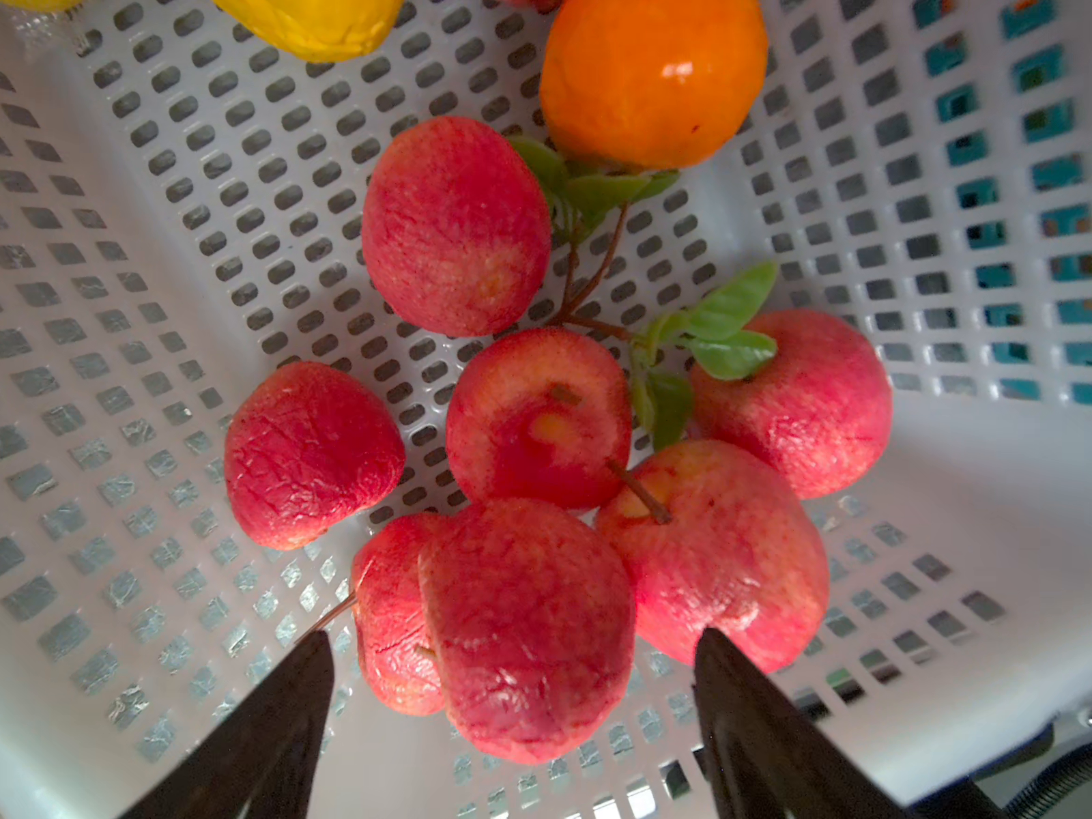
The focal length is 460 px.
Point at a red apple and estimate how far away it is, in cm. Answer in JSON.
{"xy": [809, 413], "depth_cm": 13.4}
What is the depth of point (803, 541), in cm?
11.3
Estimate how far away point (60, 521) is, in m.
0.108
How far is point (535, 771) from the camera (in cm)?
14.3
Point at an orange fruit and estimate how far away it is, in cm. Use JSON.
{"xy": [654, 69], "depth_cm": 11.1}
